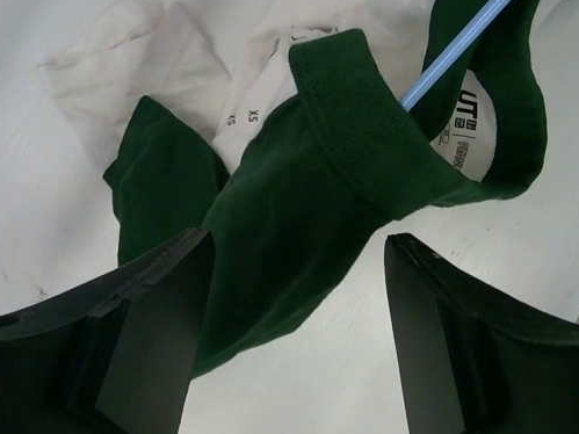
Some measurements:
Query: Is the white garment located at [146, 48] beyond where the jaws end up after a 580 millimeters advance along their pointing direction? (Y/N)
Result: N
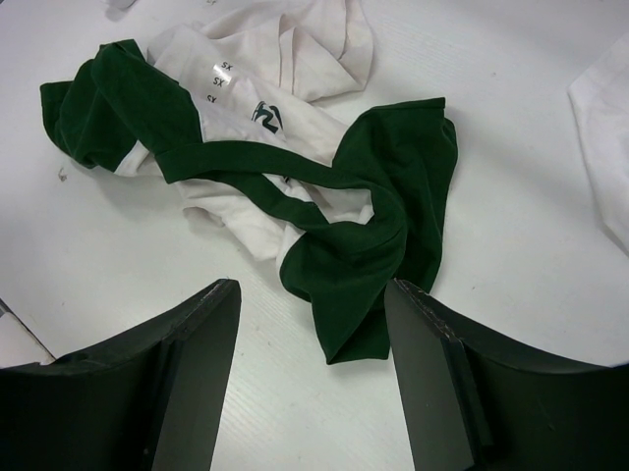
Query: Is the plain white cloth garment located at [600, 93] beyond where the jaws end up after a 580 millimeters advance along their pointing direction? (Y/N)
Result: N
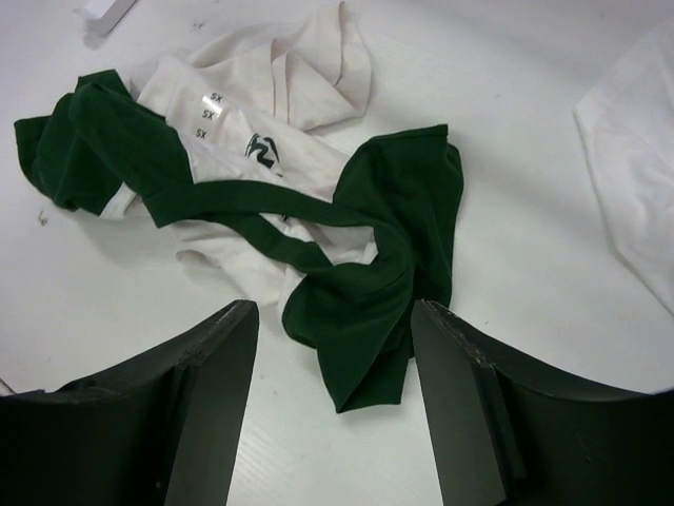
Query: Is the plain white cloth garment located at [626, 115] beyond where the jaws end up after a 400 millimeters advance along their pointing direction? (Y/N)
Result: N
